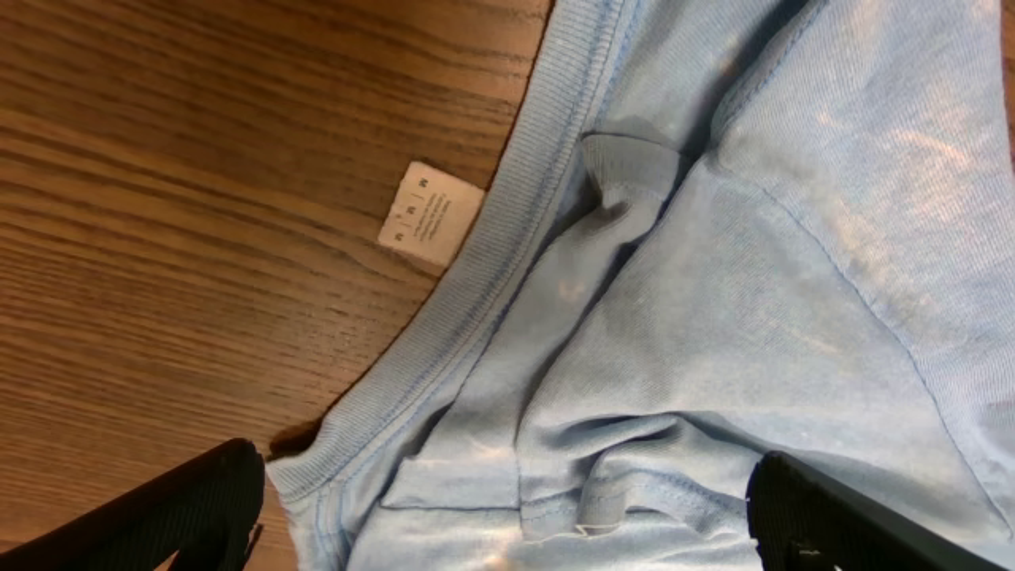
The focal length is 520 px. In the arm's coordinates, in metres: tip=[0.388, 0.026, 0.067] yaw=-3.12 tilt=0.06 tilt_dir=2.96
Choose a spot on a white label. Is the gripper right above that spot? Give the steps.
White label: at (435, 206)
Going straight down, the gripper lands at: (492, 293)
Error right in the image ≈ -0.015 m
Error up in the image ≈ 0.026 m
Image right, in the arm's axes = (cos(yaw), sin(yaw)) = (cos(-3.12), sin(-3.12)) = (-1.000, -0.022)
Image up, in the arm's axes = (-sin(yaw), cos(yaw)) = (0.022, -1.000)
Move = error right × image right + error up × image up = -0.015 × (-1.000, -0.022) + 0.026 × (0.022, -1.000) = (0.016, -0.026) m
Target = tip + move = (0.388, 0.026) + (0.016, -0.026) = (0.404, 0.000) m
Length of the move = √(0.016² + (-0.026)²) = 0.031 m
Lined up (within 0.02 m)? 0.031 ≥ 0.02, so no
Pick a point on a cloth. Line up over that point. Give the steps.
Cloth: at (723, 295)
Going straight down, the gripper lands at: (492, 293)
Error right in the image ≈ 0.065 m
Error up in the image ≈ 0.006 m
Image right, in the arm's axes = (cos(yaw), sin(yaw)) = (cos(-3.12), sin(-3.12)) = (-1.000, -0.022)
Image up, in the arm's axes = (-sin(yaw), cos(yaw)) = (0.022, -1.000)
Move = error right × image right + error up × image up = 0.065 × (-1.000, -0.022) + 0.006 × (0.022, -1.000) = (-0.065, -0.007) m
Target = tip + move = (0.388, 0.026) + (-0.065, -0.007) = (0.323, 0.019) m
Length of the move = √((-0.065)² + (-0.007)²) = 0.065 m
Lined up to begin with (within 0.02 m)? 0.065 ≥ 0.02, so no
